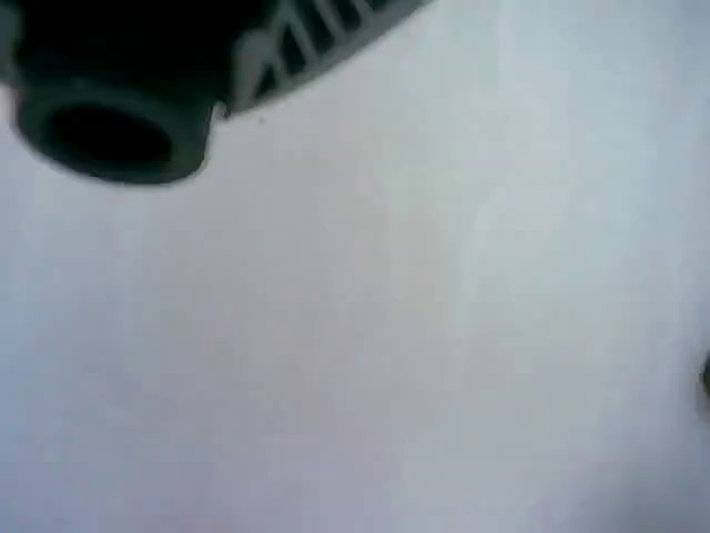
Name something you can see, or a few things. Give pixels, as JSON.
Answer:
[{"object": "black sleeve", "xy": [112, 123]}]

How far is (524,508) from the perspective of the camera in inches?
8.20

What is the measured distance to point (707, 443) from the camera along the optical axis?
19.3 cm

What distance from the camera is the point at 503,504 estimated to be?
210mm

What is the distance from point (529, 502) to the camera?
20.8 centimetres

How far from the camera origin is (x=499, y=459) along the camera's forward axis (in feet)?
0.69
